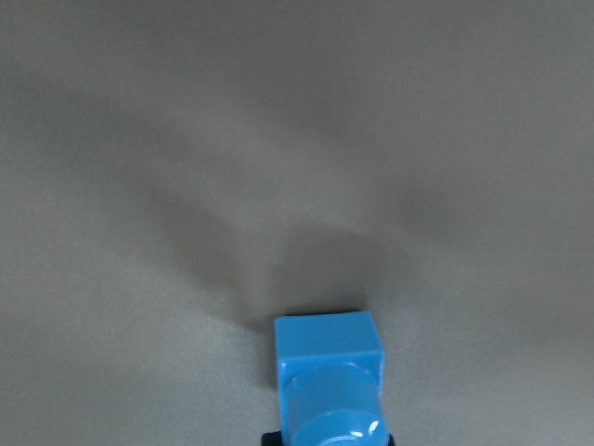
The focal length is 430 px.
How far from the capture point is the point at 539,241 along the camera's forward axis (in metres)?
0.17

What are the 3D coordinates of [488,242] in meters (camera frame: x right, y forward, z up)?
(0.074, 0.167, -0.007)

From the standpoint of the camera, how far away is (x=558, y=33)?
133 millimetres

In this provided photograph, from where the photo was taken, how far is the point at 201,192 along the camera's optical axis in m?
0.15

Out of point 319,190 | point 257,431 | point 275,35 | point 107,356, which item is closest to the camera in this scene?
point 275,35

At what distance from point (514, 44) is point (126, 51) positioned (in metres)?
0.12

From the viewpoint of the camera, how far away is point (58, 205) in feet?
0.47

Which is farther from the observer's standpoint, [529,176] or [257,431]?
[257,431]

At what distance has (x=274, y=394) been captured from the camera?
0.20m

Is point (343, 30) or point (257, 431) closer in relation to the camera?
point (343, 30)

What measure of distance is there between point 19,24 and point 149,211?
0.211 ft

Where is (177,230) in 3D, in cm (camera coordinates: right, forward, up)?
(-4.2, 15.3, -0.2)

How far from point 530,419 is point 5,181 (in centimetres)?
25.7

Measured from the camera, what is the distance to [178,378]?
187 millimetres

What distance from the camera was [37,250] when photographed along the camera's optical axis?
0.15 m

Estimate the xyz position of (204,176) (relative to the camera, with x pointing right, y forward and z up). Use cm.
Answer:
(-3.1, 14.4, 1.6)

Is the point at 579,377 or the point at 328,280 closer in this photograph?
the point at 328,280

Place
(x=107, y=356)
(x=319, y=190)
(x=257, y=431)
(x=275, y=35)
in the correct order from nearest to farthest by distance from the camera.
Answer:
1. (x=275, y=35)
2. (x=319, y=190)
3. (x=107, y=356)
4. (x=257, y=431)

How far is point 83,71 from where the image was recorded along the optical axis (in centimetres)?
12.5

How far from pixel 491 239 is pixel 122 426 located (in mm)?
180

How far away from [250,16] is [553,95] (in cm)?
10.1

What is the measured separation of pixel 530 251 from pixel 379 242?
6.2 cm

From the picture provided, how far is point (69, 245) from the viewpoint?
0.497ft
